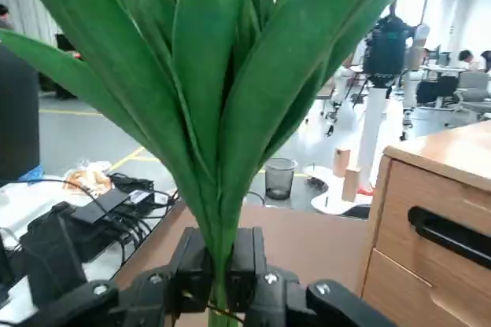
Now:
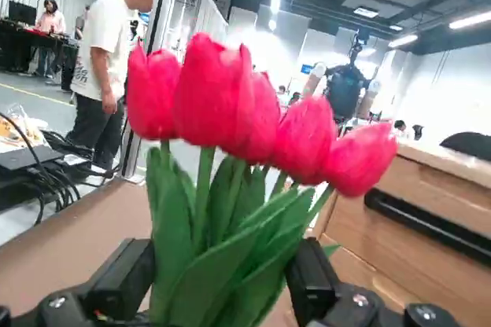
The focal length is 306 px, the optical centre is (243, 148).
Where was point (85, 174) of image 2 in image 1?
[150, 208]
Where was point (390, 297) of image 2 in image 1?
[449, 311]
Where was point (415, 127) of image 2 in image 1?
[484, 54]
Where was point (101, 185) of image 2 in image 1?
[166, 214]
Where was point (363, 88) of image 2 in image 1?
[408, 38]
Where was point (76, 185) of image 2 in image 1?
[146, 220]
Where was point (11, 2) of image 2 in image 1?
[57, 35]
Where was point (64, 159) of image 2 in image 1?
[130, 199]
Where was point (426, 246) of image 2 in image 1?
[479, 265]
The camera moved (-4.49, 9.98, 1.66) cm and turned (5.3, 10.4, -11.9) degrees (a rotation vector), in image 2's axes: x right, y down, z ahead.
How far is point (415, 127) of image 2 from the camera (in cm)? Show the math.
Match in image 1: (484, 54)
Lens distortion: small
With the camera's turn undone = (484, 54) rotated by (-5.3, -10.4, 11.9) degrees = (411, 132)
Disparity in y = 132 - 127 = 5 px, too small to triangulate
Depth ~ 661.9 cm
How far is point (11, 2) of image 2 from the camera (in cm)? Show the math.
Match in image 1: (57, 35)
Lens distortion: small
With the camera's turn undone = (57, 35) rotated by (-5.3, -10.4, 11.9) degrees = (9, 9)
Disparity in y = 9 - 2 = 7 px, too small to triangulate
Depth ~ 549.7 cm
